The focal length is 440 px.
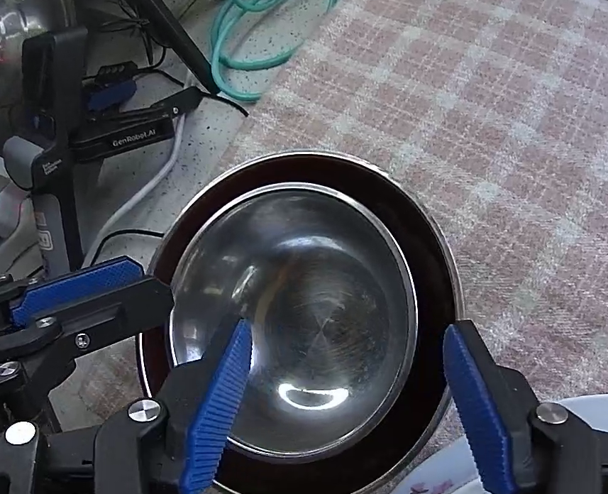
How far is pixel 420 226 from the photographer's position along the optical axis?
148 millimetres

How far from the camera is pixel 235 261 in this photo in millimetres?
195

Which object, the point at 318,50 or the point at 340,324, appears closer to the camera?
the point at 340,324

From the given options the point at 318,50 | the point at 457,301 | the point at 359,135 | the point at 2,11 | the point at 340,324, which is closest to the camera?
the point at 457,301

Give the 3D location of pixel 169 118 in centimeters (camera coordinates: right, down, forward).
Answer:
(-10.1, -9.3, 30.3)

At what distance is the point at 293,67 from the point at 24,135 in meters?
0.234

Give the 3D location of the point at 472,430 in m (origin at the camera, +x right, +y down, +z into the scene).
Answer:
(0.037, 0.042, 0.087)

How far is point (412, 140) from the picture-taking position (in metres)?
0.232

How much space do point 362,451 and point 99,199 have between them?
1.118ft

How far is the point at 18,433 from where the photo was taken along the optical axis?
70 millimetres

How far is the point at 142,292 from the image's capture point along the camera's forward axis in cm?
15.0

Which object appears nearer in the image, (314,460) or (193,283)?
(314,460)

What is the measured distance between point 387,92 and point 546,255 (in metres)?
0.134

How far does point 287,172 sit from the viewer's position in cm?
17.9

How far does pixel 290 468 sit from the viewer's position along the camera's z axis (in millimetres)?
150

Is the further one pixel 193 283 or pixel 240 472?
pixel 193 283

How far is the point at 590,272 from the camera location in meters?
0.173

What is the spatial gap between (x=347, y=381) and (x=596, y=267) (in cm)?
12.7

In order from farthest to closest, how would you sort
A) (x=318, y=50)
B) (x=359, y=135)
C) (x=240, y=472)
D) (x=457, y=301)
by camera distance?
(x=318, y=50), (x=359, y=135), (x=240, y=472), (x=457, y=301)

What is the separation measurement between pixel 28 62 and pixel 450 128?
32.3cm

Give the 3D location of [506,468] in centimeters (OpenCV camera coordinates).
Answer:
(3.5, 4.1, 6.5)

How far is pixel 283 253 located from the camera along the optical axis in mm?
193

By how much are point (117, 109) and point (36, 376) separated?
14.95 inches
